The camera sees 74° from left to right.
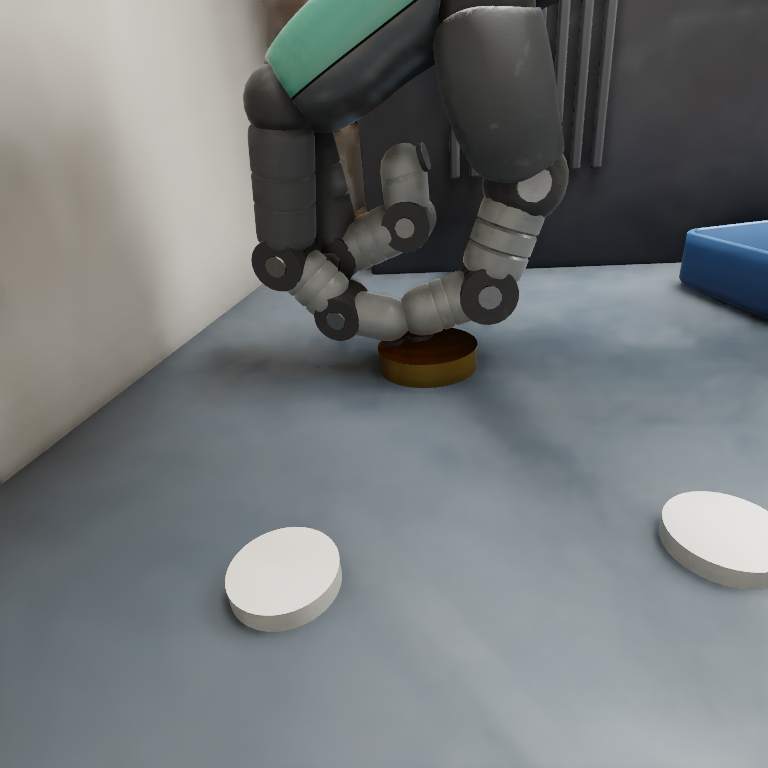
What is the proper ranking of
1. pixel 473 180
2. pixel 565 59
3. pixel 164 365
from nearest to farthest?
1. pixel 164 365
2. pixel 565 59
3. pixel 473 180

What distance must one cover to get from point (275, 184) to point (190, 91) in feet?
0.487

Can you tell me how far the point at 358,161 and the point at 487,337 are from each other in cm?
51.2

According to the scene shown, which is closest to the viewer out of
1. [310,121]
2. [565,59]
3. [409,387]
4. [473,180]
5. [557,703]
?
[557,703]

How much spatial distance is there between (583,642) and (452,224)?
28.3 cm

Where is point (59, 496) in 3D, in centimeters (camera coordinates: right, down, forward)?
(-10.0, 3.5, 15.6)

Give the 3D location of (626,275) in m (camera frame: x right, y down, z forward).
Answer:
(0.149, -0.067, 0.311)

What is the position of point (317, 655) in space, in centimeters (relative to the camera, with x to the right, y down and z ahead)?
(-1.3, 5.4, 10.2)

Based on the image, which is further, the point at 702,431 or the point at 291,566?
the point at 702,431

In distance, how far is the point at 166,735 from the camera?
0.296ft

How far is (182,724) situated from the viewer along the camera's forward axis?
92 millimetres

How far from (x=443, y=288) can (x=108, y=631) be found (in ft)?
0.506

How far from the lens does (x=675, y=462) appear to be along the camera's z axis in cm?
14.6

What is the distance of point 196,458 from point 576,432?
125mm

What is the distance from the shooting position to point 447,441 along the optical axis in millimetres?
166

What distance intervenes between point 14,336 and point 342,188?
13.1 centimetres

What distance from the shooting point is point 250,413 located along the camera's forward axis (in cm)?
19.4

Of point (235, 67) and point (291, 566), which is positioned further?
point (235, 67)

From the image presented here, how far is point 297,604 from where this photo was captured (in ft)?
0.351

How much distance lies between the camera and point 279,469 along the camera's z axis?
0.160 meters

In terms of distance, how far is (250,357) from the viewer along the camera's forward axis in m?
0.244

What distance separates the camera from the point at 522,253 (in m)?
0.191
